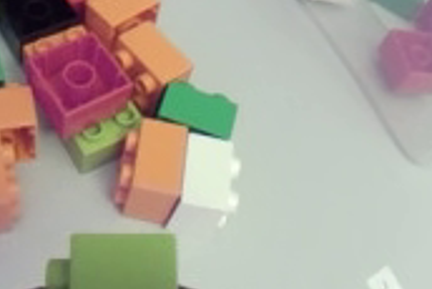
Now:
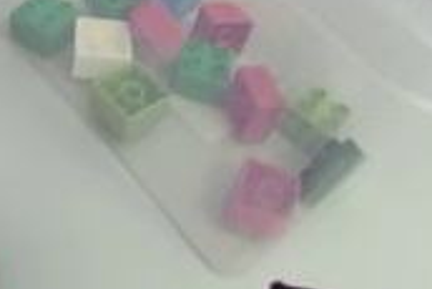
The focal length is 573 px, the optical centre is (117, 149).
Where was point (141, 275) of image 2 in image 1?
[347, 145]
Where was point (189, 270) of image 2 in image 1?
[385, 150]
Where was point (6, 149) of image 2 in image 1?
[232, 14]
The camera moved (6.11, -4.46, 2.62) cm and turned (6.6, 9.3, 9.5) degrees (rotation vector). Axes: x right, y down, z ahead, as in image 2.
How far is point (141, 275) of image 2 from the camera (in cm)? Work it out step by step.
Match in image 1: (347, 145)
Lens distortion: too large to triangulate
Depth ≈ 26.7 cm
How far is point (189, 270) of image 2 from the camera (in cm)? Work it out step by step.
Match in image 1: (385, 150)
Lens distortion: too large to triangulate
Depth ≈ 27.3 cm
